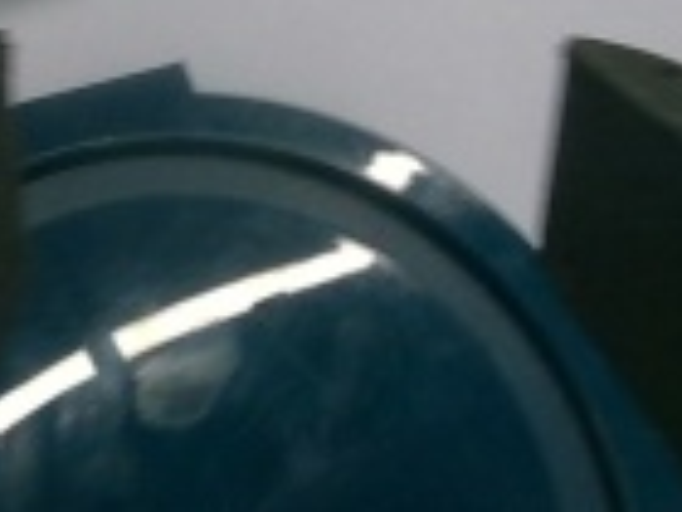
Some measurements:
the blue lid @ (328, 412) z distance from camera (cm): 16.8
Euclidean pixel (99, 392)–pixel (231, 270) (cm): 2.9
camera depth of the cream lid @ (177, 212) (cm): Not visible.
